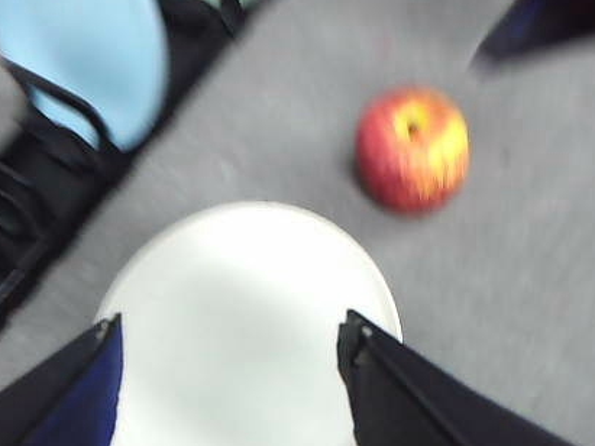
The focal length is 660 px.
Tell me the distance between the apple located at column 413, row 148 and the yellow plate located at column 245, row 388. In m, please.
0.183 m
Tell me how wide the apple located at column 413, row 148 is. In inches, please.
2.8 in
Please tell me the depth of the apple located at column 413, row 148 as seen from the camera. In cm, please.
40.1 cm
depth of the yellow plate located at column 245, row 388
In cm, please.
41.6 cm
